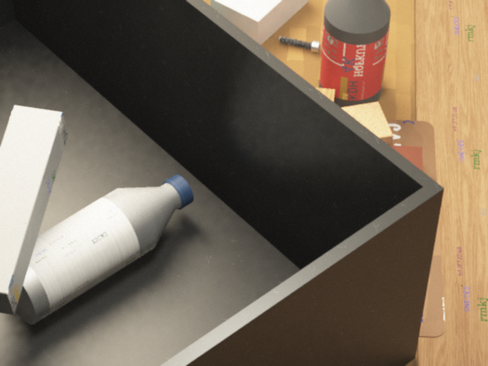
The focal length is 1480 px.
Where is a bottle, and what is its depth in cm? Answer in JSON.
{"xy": [97, 244], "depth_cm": 130.1}
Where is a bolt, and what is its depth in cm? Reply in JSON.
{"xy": [301, 43], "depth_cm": 155.9}
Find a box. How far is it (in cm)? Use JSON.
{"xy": [25, 191], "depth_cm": 126.6}
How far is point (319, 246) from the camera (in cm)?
131.0
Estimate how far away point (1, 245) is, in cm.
123.9
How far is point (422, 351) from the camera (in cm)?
220.4
